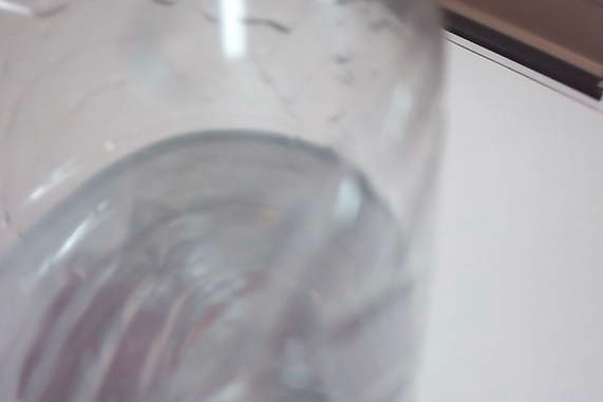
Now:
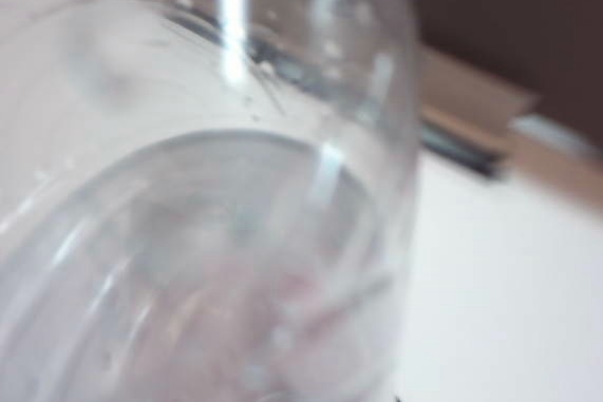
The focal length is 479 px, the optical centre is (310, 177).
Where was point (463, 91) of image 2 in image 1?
[558, 8]
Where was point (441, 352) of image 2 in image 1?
[534, 227]
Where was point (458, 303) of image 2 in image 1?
[553, 189]
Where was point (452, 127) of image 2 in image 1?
[545, 47]
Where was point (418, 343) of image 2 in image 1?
[508, 216]
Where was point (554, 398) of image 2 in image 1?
out of view
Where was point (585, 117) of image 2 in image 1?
out of view
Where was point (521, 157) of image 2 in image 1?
out of view
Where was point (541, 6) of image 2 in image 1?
out of view
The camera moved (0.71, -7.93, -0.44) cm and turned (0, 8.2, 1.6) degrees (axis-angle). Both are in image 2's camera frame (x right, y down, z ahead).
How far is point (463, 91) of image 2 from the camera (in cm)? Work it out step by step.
Match in image 1: (558, 8)
Lens distortion: small
Corrected for the turn = (558, 8) rotated by (0, -8.2, -1.6) degrees = (472, 12)
Parallax in y = 12 - 91 = -79 px
Pixels from centre = 12 - 177 = -165 px
Depth = (focal length * move down - pixels from centre * move ahead) / parallax = (479 * (-7.93) - (-165) * (-0.44)) / (-79) = (-3798.47 - 72.6) / (-79) = -3871.07 / (-79) = 49.0 cm
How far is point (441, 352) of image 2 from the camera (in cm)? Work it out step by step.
Match in image 1: (534, 227)
Lens distortion: small
Corrected for the turn = (534, 227) rotated by (0, -8.2, -1.6) degrees = (456, 219)
Parallax in y = 219 - 352 = -133 px
Pixels from centre = 219 - 177 = 42 px
Depth = (focal length * move down - pixels from centre * move ahead) / parallax = (479 * (-7.93) - 42 * (-0.44)) / (-133) = (-3798.47 - (-18.48)) / (-133) = -3779.99 / (-133) = 28.4 cm
